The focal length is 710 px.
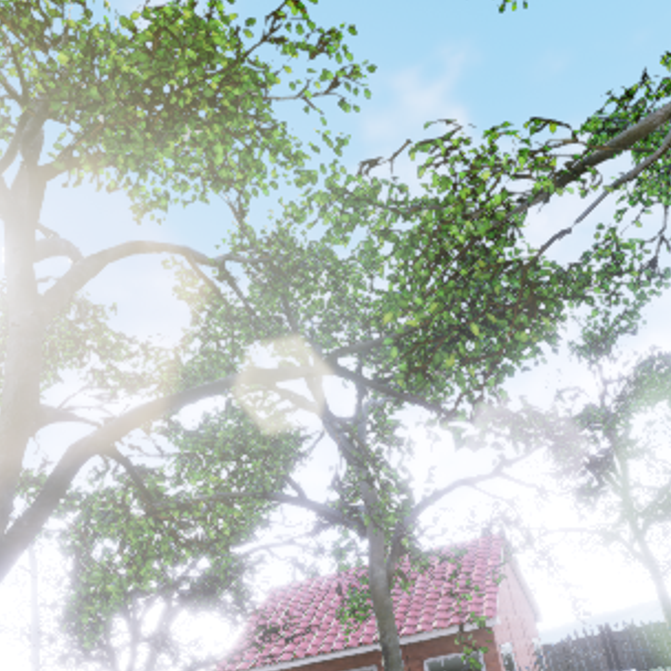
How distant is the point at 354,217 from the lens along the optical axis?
1049 cm

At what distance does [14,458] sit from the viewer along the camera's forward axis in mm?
8314

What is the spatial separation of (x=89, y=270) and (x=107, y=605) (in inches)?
203

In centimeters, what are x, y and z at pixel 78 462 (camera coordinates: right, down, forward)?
(-306, 160, 863)

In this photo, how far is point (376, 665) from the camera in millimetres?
22488

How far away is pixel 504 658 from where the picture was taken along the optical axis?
21812 mm

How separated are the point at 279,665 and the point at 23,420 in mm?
18034

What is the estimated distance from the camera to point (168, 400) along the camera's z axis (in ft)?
30.2

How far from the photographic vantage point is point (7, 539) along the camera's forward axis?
26.2ft

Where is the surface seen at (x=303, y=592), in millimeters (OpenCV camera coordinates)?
(-1261, 10848, 28427)

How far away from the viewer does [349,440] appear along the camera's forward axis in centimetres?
1775

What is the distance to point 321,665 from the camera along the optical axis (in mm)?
23253

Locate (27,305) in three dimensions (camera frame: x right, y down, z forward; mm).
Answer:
(-3933, -291, 9558)

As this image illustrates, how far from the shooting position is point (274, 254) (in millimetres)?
16607
